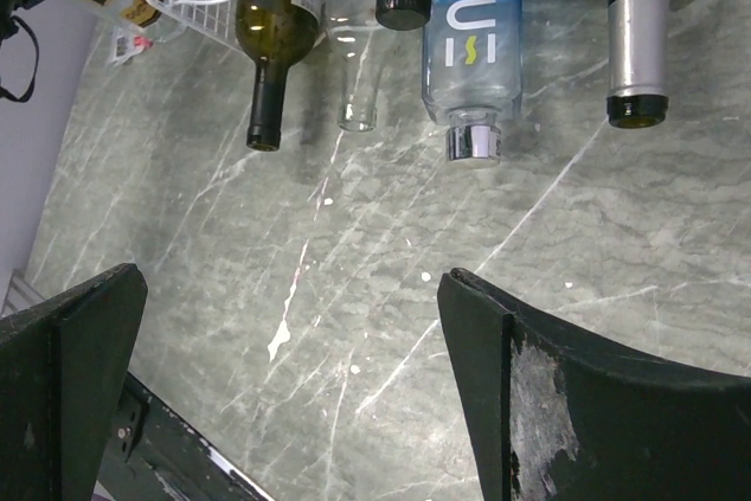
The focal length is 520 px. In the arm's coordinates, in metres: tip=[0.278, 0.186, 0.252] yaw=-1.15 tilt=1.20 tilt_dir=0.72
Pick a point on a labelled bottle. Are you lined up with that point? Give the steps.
Labelled bottle: at (473, 85)
Spot straight below the gripper: (523, 311)
Offset right in the picture ≈ 0.002 m
Offset up in the picture ≈ 0.132 m
Picture right, in the arm's axes = (cos(yaw), sin(yaw)) = (cos(-1.15), sin(-1.15)) = (0.408, -0.913)
Picture up, in the arm's axes = (-sin(yaw), cos(yaw)) = (0.913, 0.408)
Move = offset right * picture right + offset up * picture up = 0.002 * (0.408, -0.913) + 0.132 * (0.913, 0.408) = (0.121, 0.052) m
New position = tip + move = (0.278, 0.186) + (0.121, 0.052) = (0.399, 0.238) m
Length of the move = sqrt(0.121^2 + 0.052^2) = 0.132 m
Lined up (within 0.02 m)? 0.132 >= 0.02, so no
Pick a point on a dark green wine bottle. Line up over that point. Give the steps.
Dark green wine bottle: at (281, 0)
Spot straight below the gripper: (523, 311)
Offset right in the picture ≈ -0.151 m
Offset up in the picture ≈ 0.256 m
Picture right, in the arm's axes = (cos(yaw), sin(yaw)) = (cos(-1.15), sin(-1.15)) = (0.408, -0.913)
Picture up, in the arm's axes = (-sin(yaw), cos(yaw)) = (0.913, 0.408)
Move = offset right * picture right + offset up * picture up = -0.151 * (0.408, -0.913) + 0.256 * (0.913, 0.408) = (0.172, 0.242) m
New position = tip + move = (0.278, 0.186) + (0.172, 0.242) = (0.450, 0.428) m
Length of the move = sqrt(0.172^2 + 0.242^2) = 0.297 m
Lined up before the move (within 0.02 m)? 0.297 >= 0.02, so no
